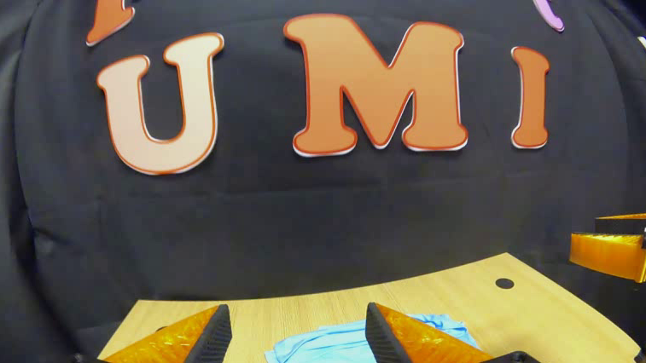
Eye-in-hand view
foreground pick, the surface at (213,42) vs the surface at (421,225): the surface at (213,42)
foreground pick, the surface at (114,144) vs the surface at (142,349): the surface at (142,349)
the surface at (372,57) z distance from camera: 443 millimetres
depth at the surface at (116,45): 349 millimetres
